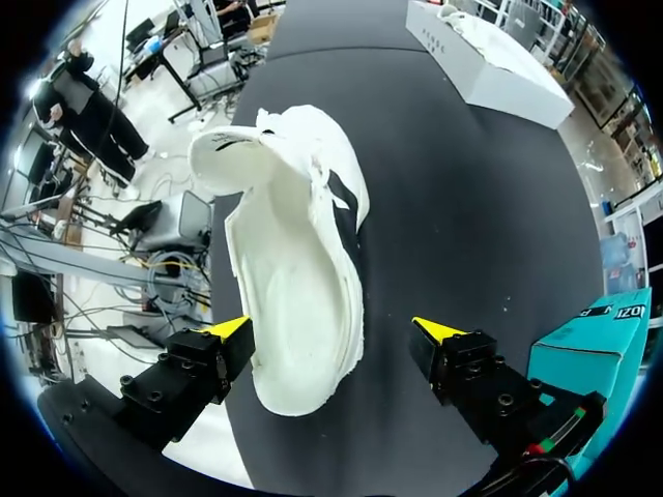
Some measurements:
**Question:** i need the depth for the spot at pixel [500, 211]
I need it in cm. Roughly is fine.
**Answer:** About 22 centimetres

**Question:** i need the depth for the spot at pixel [152, 309]
I need it in cm. Roughly is fine.
**Answer:** About 69 centimetres

**Question:** i need the depth for the spot at pixel [491, 275]
I need it in cm. Roughly is fine.
**Answer:** About 20 centimetres

**Question:** i need the depth for the spot at pixel [486, 96]
I need it in cm. Roughly is fine.
**Answer:** About 24 centimetres

